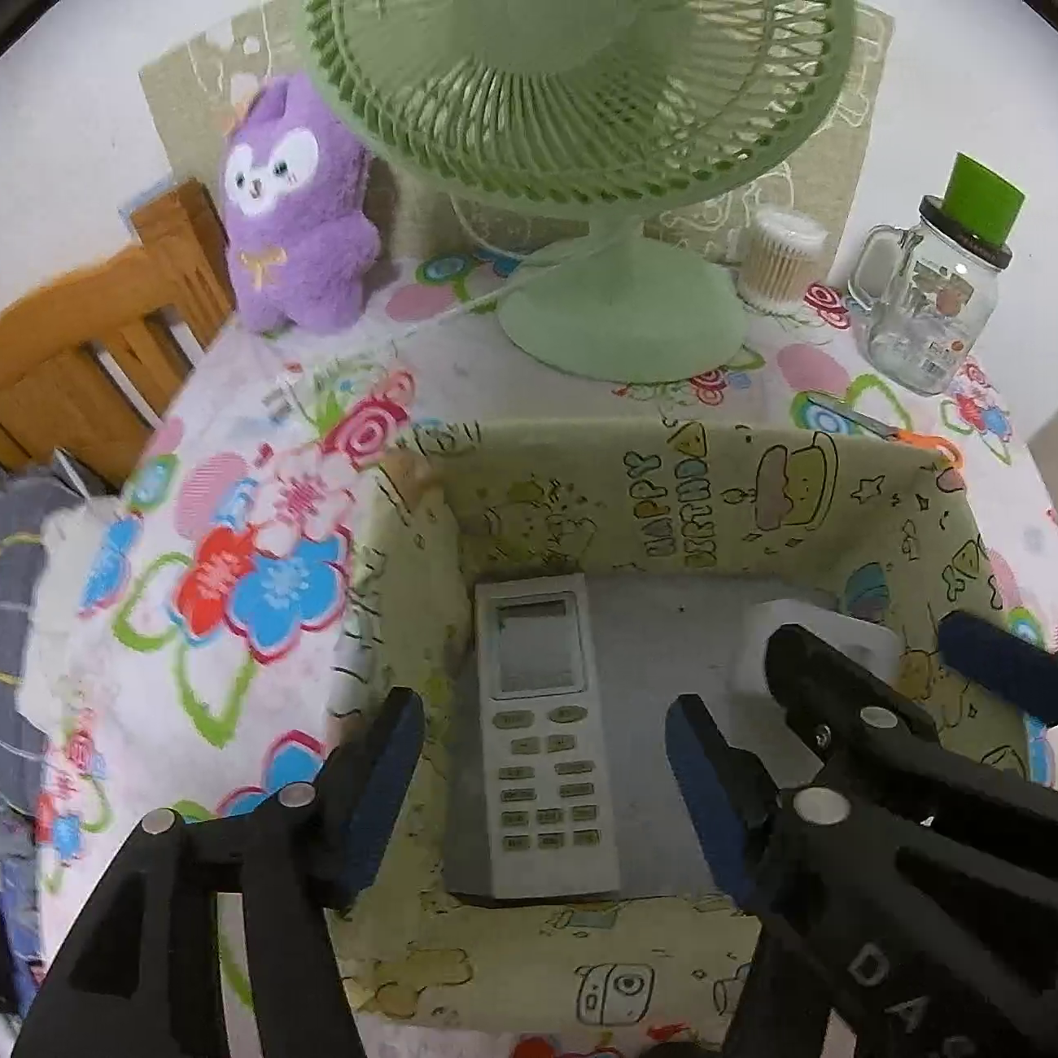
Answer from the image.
Question: If a text caption were centered exactly between the purple plush and the white remote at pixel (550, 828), on which side of the caption would the purple plush be: right or left?
Answer: left

Question: To line the white remote up vertically with the purple plush in the picture, must the white remote slide to the left?
Answer: yes

Question: If a torch held at the camera lights two identical objects, which ends up lit more strongly, the purple plush or the white remote?
Answer: the white remote

